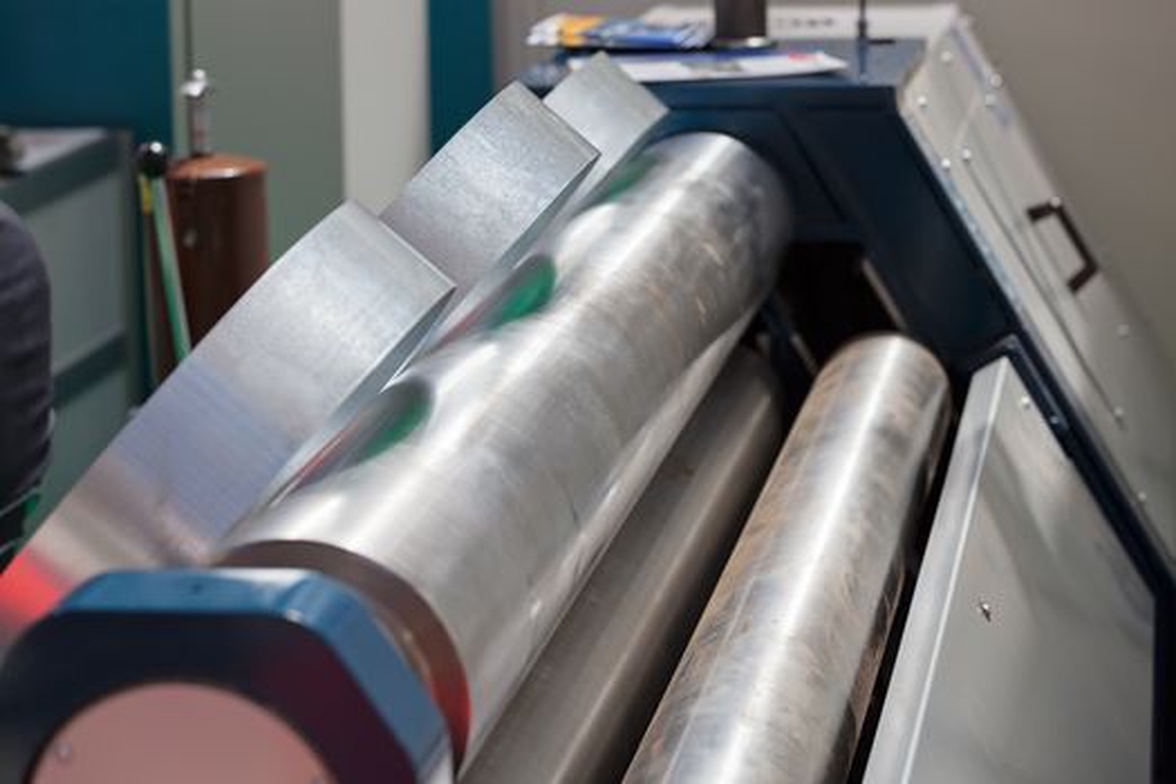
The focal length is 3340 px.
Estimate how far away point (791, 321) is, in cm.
482.6
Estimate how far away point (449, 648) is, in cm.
303.4
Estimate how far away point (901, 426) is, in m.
4.275
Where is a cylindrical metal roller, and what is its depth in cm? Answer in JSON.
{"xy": [534, 426], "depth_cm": 335.1}
